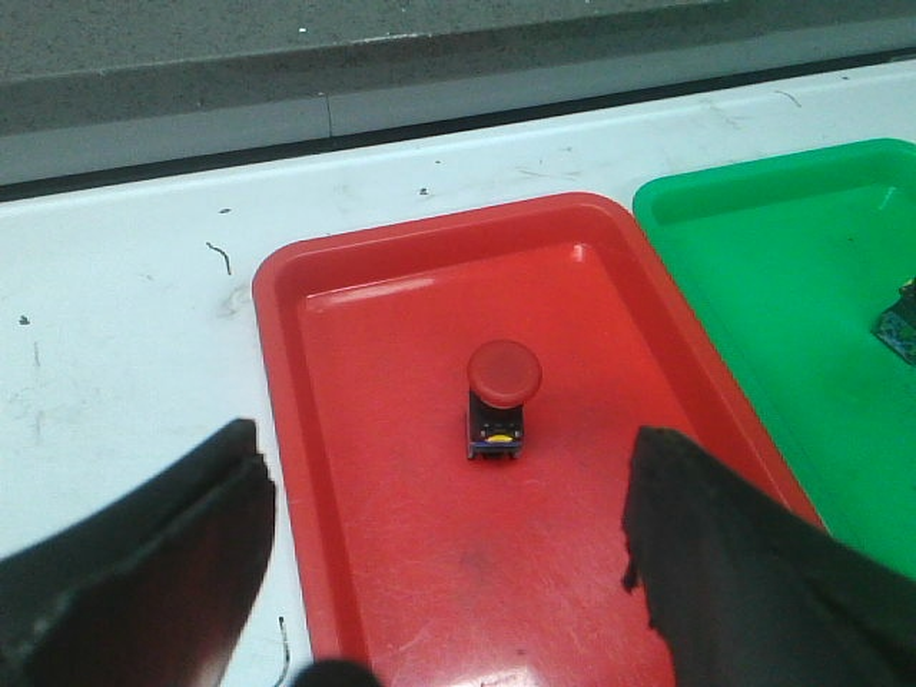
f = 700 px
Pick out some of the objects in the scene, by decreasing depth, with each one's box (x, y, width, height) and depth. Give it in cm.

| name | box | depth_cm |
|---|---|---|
| green tray | [634, 139, 282, 439] | 51.0 |
| black plastic part | [468, 391, 56, 67] | 37.7 |
| red tray | [255, 193, 561, 494] | 37.0 |
| red mushroom button | [468, 339, 74, 70] | 35.5 |
| black plastic part | [624, 428, 292, 259] | 8.2 |
| black plastic part | [0, 421, 275, 266] | 7.7 |

